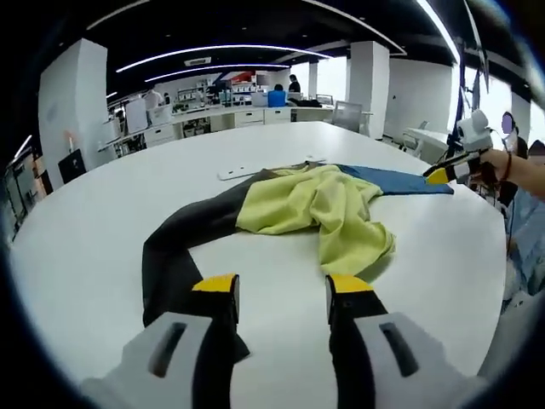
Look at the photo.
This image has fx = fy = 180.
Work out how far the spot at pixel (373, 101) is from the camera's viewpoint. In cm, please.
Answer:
339.8 cm
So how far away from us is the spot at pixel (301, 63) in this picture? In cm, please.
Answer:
542.9 cm
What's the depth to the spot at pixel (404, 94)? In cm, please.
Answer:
333.4 cm
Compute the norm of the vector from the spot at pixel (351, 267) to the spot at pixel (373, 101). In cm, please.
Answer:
454.7 cm
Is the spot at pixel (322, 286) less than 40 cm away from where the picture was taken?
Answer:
Yep
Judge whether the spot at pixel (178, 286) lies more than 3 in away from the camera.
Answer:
Yep
